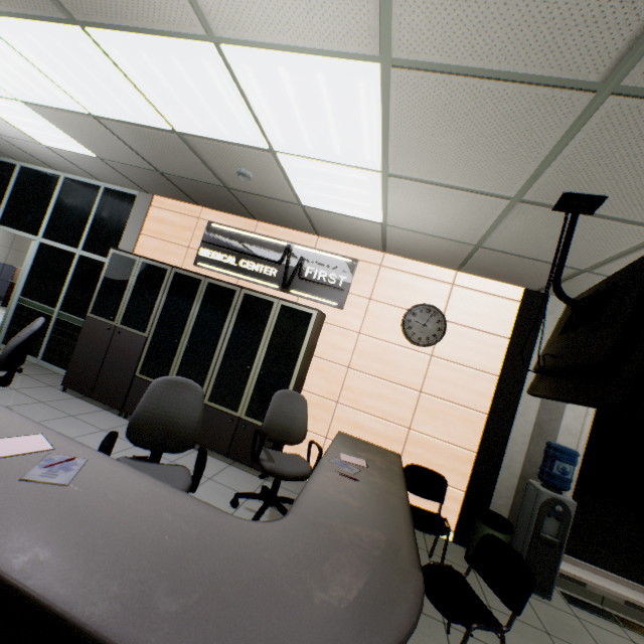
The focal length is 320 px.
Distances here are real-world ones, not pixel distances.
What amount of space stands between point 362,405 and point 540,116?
3.53m

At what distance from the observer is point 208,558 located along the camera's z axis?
1437 millimetres

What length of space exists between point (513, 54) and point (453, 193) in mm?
1196

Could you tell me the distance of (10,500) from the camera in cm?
141

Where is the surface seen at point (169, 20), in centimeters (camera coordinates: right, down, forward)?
(-85, -168, 179)

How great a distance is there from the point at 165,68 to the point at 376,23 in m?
1.56

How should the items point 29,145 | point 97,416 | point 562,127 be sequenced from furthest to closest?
1. point 29,145
2. point 97,416
3. point 562,127

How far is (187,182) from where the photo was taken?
13.9 ft

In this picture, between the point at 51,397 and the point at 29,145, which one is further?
the point at 29,145

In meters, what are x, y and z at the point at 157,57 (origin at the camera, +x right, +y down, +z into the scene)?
(-1.08, -1.74, 2.12)

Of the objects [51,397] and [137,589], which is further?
[51,397]

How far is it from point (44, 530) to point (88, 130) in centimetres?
407

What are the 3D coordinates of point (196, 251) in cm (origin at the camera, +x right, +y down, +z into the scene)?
(-199, -113, 511)

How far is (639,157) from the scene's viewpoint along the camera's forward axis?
170 centimetres

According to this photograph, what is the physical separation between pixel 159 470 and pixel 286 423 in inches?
55.5

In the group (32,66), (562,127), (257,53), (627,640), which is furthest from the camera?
(627,640)

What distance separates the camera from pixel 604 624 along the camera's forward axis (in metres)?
3.27

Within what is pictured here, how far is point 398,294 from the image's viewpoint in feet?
14.6

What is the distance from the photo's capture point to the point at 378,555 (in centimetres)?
186

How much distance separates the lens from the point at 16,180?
6.02 meters

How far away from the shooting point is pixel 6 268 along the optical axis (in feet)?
32.0

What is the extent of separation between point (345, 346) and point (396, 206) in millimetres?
2066

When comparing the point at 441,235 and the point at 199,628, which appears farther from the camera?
the point at 441,235
